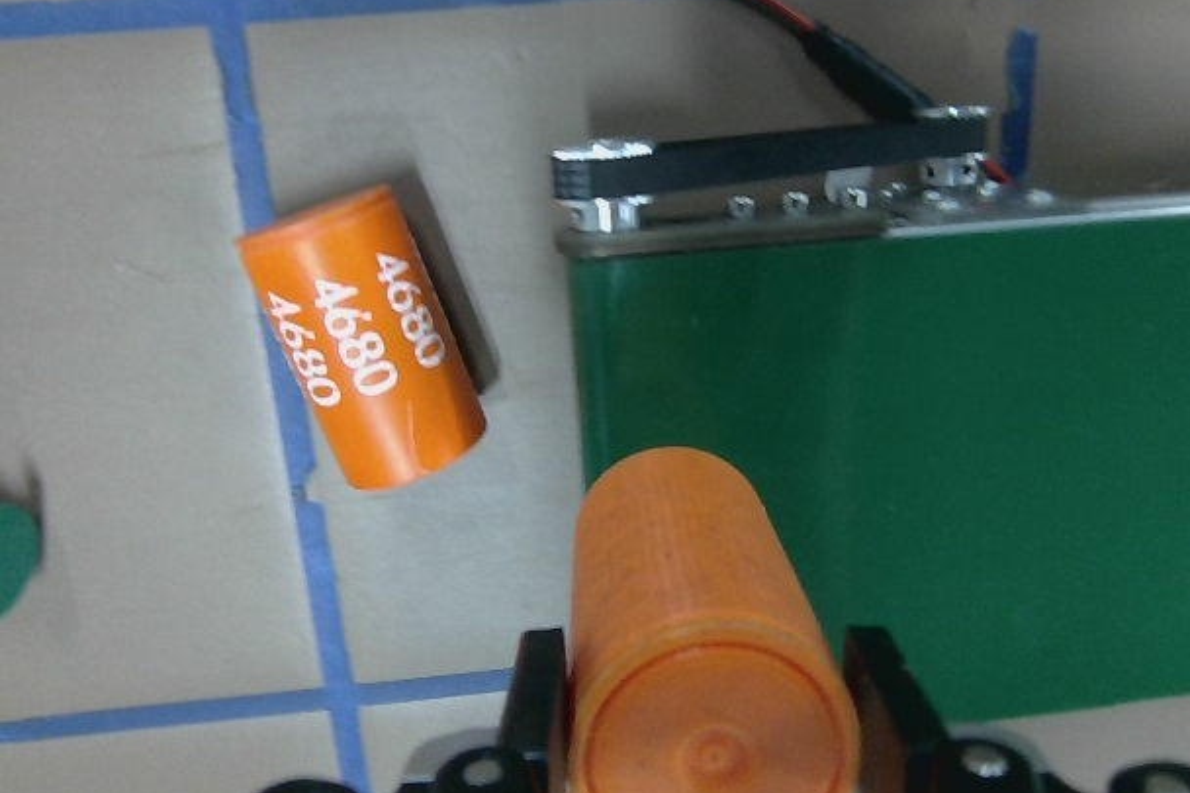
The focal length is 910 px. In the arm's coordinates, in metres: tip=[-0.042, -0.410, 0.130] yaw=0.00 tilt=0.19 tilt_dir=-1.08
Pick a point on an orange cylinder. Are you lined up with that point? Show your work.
Orange cylinder: at (715, 713)
Going straight down, the gripper lands at: (701, 679)
Gap right in the image ~ -0.002 m
Gap up in the image ~ 0.012 m (measured parallel to the ground, though from here the point appears below the landing spot)
Image right, in the arm's axes = (cos(yaw), sin(yaw)) = (cos(0.00), sin(0.00)) = (1.000, 0.000)
Image up, in the arm's axes = (-sin(yaw), cos(yaw)) = (0.000, 1.000)
Move = gap right * image right + gap up * image up = -0.002 * (1.000, 0.000) + 0.012 * (0.000, 1.000) = (-0.002, 0.012) m
Goal = tip + move = (-0.042, -0.410) + (-0.002, 0.012) = (-0.044, -0.398) m
Length of the move = sqrt((-0.002)**2 + 0.012**2) = 0.012 m
Lined up (within 0.02 m)? 0.012 < 0.02, so yes
